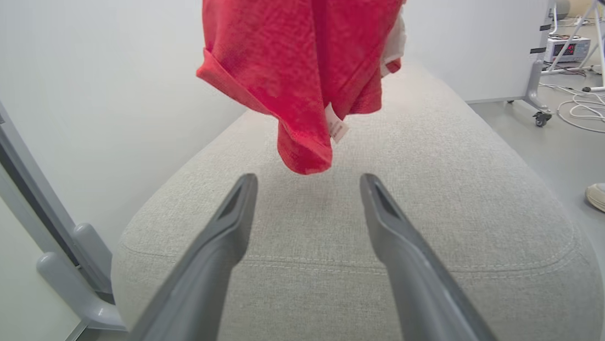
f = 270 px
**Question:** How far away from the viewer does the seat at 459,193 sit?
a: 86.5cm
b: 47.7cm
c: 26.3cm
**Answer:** c

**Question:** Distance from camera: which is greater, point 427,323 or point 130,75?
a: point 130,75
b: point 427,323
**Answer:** a

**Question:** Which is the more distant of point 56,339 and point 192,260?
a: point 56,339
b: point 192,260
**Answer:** a

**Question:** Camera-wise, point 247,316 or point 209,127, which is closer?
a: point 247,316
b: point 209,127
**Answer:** a

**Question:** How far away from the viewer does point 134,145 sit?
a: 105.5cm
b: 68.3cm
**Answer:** b

